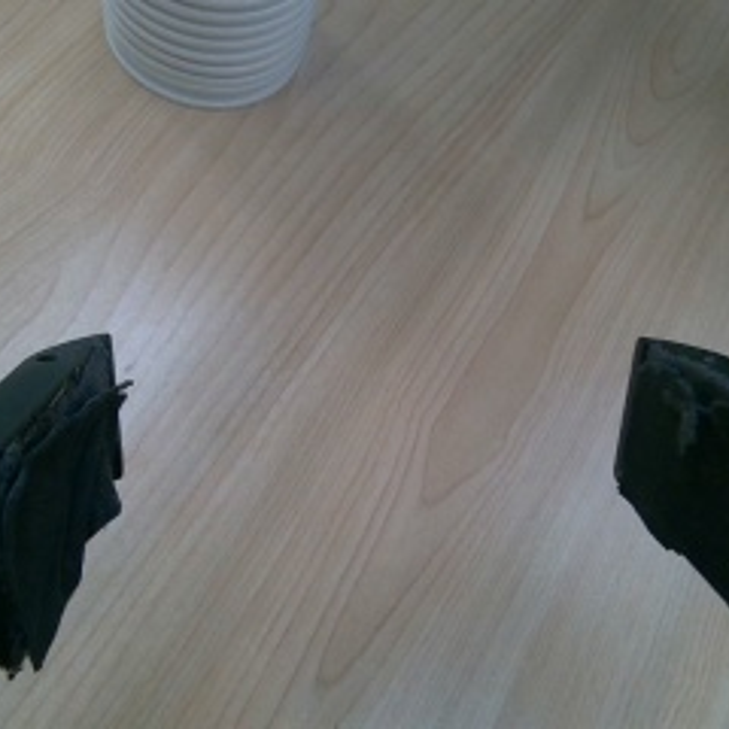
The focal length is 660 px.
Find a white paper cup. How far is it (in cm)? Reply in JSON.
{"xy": [211, 53], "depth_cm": 20.6}
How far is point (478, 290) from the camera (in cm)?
22.5
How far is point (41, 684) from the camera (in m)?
0.162
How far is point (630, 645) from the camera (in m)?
0.194
